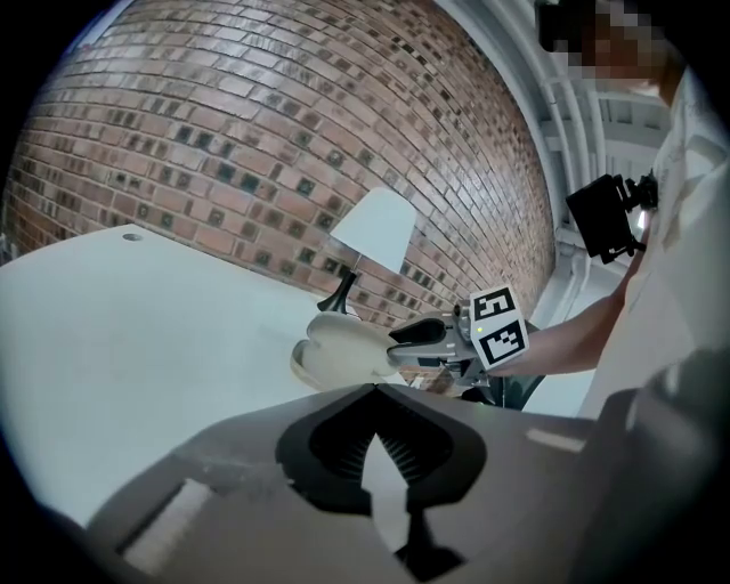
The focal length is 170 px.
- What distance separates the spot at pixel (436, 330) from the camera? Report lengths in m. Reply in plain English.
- About 0.265 m.
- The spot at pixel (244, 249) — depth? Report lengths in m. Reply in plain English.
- 0.429 m.
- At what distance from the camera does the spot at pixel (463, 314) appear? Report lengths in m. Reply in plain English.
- 0.221 m.
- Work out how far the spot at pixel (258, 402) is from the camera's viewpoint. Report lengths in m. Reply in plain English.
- The spot at pixel (258, 402) sits about 0.160 m away.
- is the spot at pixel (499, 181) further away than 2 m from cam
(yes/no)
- No
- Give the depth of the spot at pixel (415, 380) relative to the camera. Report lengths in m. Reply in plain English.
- I'd say 1.083 m.
